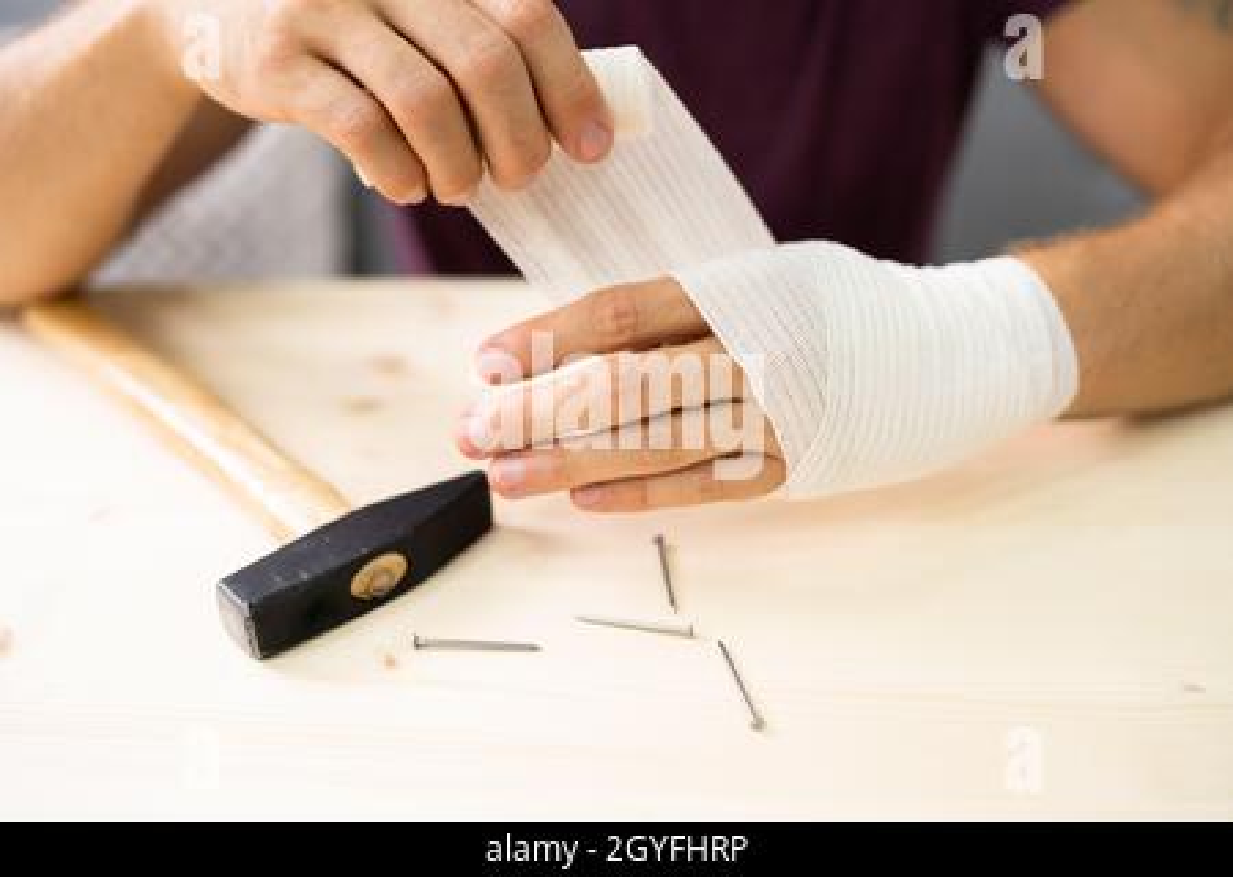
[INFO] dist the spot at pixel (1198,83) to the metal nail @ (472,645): 470 millimeters
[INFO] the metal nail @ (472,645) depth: 611 millimeters
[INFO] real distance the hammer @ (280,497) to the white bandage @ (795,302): 195 millimeters
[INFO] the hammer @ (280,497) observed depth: 668 millimeters
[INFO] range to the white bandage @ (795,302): 647 millimeters
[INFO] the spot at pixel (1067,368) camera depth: 696 millimeters
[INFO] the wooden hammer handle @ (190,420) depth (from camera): 716 millimeters
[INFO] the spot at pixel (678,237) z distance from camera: 697 millimeters
